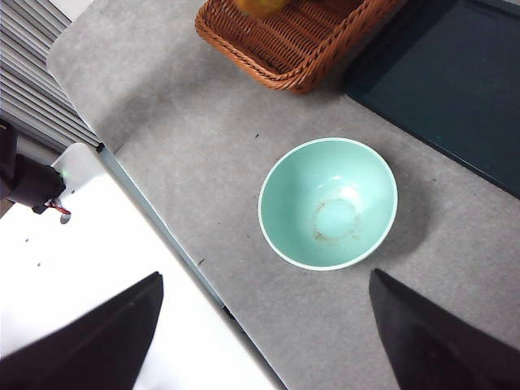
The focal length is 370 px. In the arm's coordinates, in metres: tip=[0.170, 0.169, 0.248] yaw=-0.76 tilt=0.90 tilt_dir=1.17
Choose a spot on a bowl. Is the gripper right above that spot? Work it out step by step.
Bowl: at (327, 199)
Where the gripper would land: (372, 336)
Offset right in the image ≈ -0.028 m
Offset up in the image ≈ 0.129 m
Image right, in the arm's axes = (cos(yaw), sin(yaw)) = (cos(-0.76), sin(-0.76)) = (0.725, -0.689)
Image up, in the arm's axes = (-sin(yaw), cos(yaw)) = (0.689, 0.725)
Move = offset right × image right + offset up × image up = -0.028 × (0.725, -0.689) + 0.129 × (0.689, 0.725) = (0.069, 0.113) m
Goal = tip + move = (0.170, 0.169) + (0.069, 0.113) = (0.239, 0.282) m
Distance to move = √(0.069² + 0.113²) = 0.132 m
Lined up (within 0.02 m)? 0.132 ≥ 0.02, so no
